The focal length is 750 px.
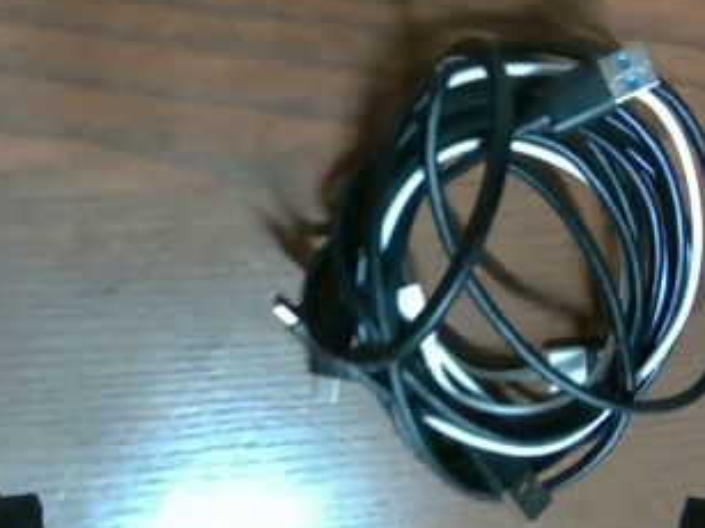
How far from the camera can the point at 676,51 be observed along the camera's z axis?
23.8 cm

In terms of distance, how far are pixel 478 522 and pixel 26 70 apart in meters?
0.20

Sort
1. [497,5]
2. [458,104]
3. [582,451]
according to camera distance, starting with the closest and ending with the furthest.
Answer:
[458,104]
[497,5]
[582,451]

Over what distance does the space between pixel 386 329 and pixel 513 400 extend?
0.07 m

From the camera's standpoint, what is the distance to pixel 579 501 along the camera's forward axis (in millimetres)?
264

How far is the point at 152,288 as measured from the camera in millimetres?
215

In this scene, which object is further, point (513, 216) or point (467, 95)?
point (513, 216)

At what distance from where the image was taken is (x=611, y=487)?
26.6 cm

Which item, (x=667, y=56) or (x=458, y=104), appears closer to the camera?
(x=458, y=104)

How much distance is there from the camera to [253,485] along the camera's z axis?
0.767ft

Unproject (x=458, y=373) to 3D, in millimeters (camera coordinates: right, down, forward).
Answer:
(32, 33, 224)

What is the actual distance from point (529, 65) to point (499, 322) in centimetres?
7.1

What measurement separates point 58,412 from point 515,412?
13.4 cm

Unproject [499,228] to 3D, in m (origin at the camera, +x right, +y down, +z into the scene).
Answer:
(0.046, -0.011, 0.236)

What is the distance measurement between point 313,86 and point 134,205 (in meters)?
0.06

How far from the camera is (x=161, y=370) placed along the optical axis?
0.723ft

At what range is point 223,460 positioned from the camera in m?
0.23

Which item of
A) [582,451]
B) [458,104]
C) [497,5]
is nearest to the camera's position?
[458,104]

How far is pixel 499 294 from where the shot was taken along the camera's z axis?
0.24 metres

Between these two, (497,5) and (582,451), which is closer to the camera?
(497,5)

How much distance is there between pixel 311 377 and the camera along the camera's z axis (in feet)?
0.76

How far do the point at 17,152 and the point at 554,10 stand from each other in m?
0.16

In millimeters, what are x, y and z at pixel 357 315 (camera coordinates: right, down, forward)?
(1, 14, 209)
